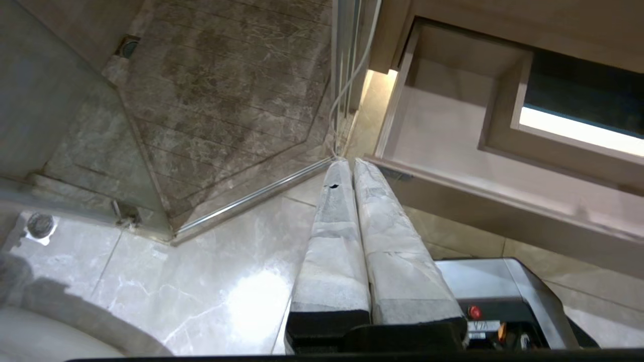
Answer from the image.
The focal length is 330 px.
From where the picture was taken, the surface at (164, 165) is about 100.4 cm away.
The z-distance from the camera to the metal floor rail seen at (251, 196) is 96.2 cm.
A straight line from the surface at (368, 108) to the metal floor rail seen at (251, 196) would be 46.5 cm long.
